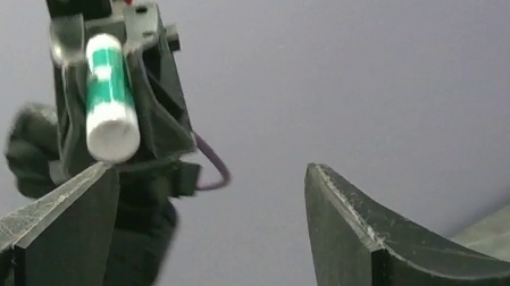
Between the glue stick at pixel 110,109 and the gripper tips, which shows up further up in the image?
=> In the image, the glue stick at pixel 110,109 appears further up.
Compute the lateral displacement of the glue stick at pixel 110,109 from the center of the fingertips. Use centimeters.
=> Best guess: 4.0cm left.
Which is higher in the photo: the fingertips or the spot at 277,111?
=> In the photo, the spot at 277,111 appears higher than the fingertips.
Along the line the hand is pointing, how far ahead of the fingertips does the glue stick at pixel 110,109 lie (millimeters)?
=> 38mm more.
